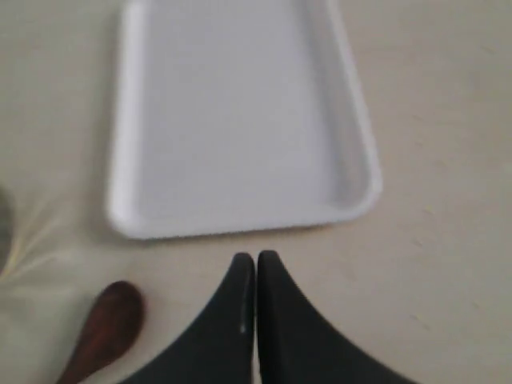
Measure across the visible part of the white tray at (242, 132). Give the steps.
Physical span: about 20.1 cm
Edge pixels: (117, 119), (368, 119)
Span in pixels = 368 - 117 = 251 px
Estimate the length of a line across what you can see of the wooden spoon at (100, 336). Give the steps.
Physical span: about 3.2 cm
Edge pixels: (82, 328), (128, 349)
Span in pixels = sqrt((128 - 82)^2 + (349 - 328)^2) = 51 px
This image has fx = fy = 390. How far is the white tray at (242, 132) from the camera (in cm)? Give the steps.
Distance from the camera = focal length * physical span / span in pixels = 390 * 20.1 / 251 = 31.2 cm
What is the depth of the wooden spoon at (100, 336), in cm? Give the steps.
Distance from the camera = focal length * physical span / span in pixels = 390 * 3.2 / 51 = 24.5 cm
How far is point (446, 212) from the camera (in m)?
0.245
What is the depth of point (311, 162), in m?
0.279
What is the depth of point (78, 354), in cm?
24.1
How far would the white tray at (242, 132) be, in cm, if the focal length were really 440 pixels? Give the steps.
Distance from the camera = focal length * physical span / span in pixels = 440 * 20.1 / 251 = 35.2 cm
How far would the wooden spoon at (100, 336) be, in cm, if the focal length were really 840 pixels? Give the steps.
Distance from the camera = focal length * physical span / span in pixels = 840 * 3.2 / 51 = 52.7 cm
